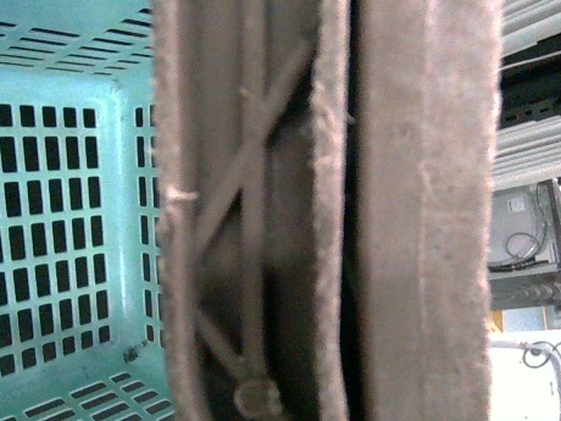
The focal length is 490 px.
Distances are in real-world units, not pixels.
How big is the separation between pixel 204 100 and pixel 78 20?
0.582ft

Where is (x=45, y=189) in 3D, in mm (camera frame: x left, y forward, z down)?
(149, 303, -13)

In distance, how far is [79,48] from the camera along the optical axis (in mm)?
253

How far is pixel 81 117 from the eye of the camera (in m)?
0.314

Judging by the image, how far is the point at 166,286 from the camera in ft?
0.245

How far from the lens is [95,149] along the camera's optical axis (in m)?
0.324

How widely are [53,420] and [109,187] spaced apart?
0.154 meters

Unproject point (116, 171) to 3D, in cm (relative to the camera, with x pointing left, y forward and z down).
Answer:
(11.3, 33.4, -2.7)

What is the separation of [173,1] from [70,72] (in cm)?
25.3

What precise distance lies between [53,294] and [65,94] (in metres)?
0.129

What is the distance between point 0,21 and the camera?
0.208 meters

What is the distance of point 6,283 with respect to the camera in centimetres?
29.1

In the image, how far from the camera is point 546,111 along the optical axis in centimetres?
65.3

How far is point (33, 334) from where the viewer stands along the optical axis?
0.304m

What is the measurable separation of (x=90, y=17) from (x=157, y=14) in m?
0.168

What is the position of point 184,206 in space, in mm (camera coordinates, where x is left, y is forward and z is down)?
(15, 74, 0)

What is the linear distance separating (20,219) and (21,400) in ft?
0.382

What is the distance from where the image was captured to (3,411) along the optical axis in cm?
28.8
